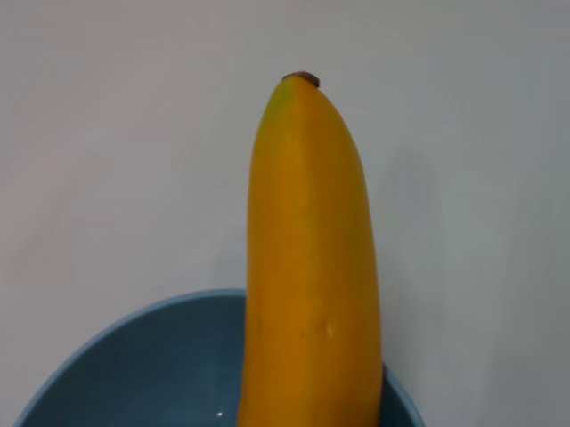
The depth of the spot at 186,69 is 43.9 centimeters.
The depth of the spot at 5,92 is 48.5 centimeters.
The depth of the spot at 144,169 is 37.6 centimeters.
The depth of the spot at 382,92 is 36.4 centimeters.
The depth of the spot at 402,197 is 30.5 centimeters.
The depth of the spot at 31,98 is 46.9 centimeters.
